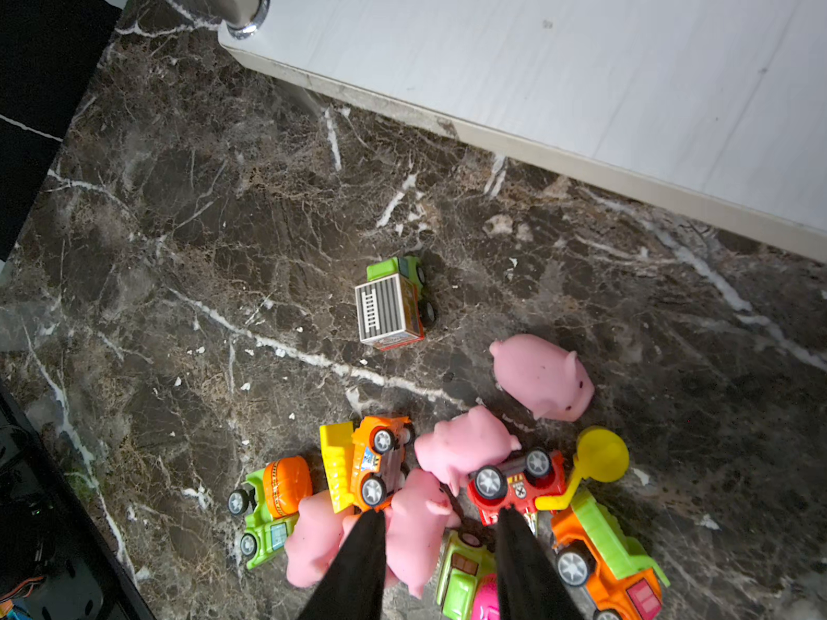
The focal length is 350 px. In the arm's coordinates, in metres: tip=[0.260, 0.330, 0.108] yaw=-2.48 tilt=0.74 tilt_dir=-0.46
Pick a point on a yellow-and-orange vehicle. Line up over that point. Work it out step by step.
Yellow-and-orange vehicle: at (365, 453)
Spot straight below the gripper: (492, 473)
Offset right in the picture ≈ -0.066 m
Offset up in the picture ≈ 0.003 m
Picture right, in the arm's axes = (cos(yaw), sin(yaw)) = (cos(-2.48), sin(-2.48)) = (-0.789, -0.614)
Picture up, in the arm's axes = (-sin(yaw), cos(yaw)) = (0.614, -0.789)
Move = offset right * picture right + offset up * picture up = -0.066 * (-0.789, -0.614) + 0.003 * (0.614, -0.789) = (0.054, 0.038) m
Target = tip + move = (0.260, 0.330) + (0.054, 0.038) = (0.314, 0.368) m
Distance to move = sqrt(0.054^2 + 0.038^2) = 0.066 m
Lined up to begin with (within 0.02 m)? 0.066 >= 0.02, so no
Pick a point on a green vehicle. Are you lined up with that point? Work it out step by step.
Green vehicle: at (469, 562)
Spot straight below the gripper: (492, 473)
Offset right in the picture ≈ -0.014 m
Offset up in the picture ≈ -0.040 m
Picture right, in the arm's axes = (cos(yaw), sin(yaw)) = (cos(-2.48), sin(-2.48)) = (-0.789, -0.614)
Picture up, in the arm's axes = (-sin(yaw), cos(yaw)) = (0.614, -0.789)
Move = offset right * picture right + offset up * picture up = -0.014 * (-0.789, -0.614) + (-0.040) * (0.614, -0.789) = (-0.014, 0.040) m
Target = tip + move = (0.260, 0.330) + (-0.014, 0.040) = (0.246, 0.370) m
Distance to move = sqrt((-0.014)^2 + 0.040^2) = 0.042 m
Lined up (within 0.02 m)? 0.042 >= 0.02, so no
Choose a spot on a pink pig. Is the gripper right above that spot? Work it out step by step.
Pink pig: at (539, 372)
Spot straight below the gripper: (492, 473)
Offset right in the picture ≈ 0.021 m
Offset up in the picture ≈ 0.040 m
Picture right, in the arm's axes = (cos(yaw), sin(yaw)) = (cos(-2.48), sin(-2.48)) = (-0.789, -0.614)
Picture up, in the arm's axes = (-sin(yaw), cos(yaw)) = (0.614, -0.789)
Move = offset right * picture right + offset up * picture up = 0.021 * (-0.789, -0.614) + 0.040 * (0.614, -0.789) = (0.008, -0.044) m
Target = tip + move = (0.260, 0.330) + (0.008, -0.044) = (0.268, 0.286) m
Distance to move = sqrt(0.008^2 + (-0.044)^2) = 0.045 m
Lined up (within 0.02 m)? 0.045 >= 0.02, so no
